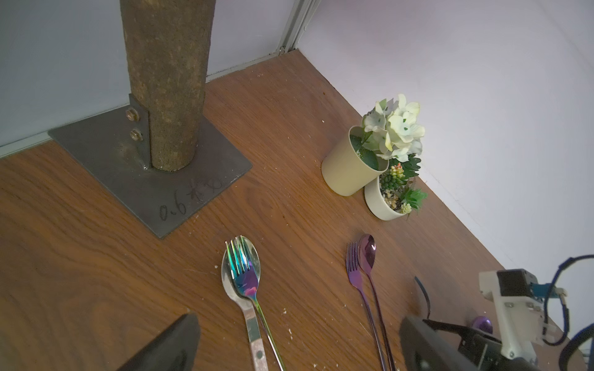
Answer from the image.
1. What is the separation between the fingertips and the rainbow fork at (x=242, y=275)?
The gap is 5.6 inches.
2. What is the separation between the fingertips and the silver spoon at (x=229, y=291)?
The gap is 5.8 inches.
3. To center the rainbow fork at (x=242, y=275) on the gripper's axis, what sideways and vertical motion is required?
Aligning the claw with the rainbow fork at (x=242, y=275) in the gripper's frame takes 2.3 inches to the left and 3.2 inches down.
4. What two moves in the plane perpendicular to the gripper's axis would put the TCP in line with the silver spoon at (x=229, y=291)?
Go 2.8 inches to the left and 3.5 inches down.
